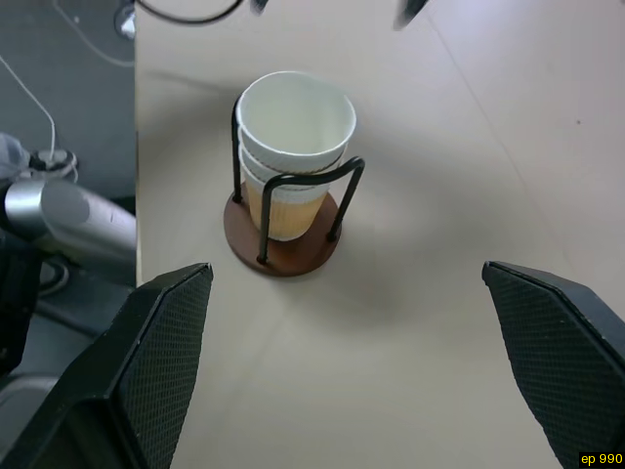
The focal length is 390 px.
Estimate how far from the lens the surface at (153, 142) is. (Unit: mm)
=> 375mm
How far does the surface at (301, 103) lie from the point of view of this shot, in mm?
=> 262mm
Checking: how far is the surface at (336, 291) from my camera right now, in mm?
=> 324mm
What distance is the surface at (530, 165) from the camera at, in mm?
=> 419mm
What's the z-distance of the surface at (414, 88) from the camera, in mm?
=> 459mm
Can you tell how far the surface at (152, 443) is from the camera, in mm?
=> 65mm
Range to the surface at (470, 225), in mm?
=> 372mm
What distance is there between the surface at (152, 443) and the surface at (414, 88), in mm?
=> 473mm
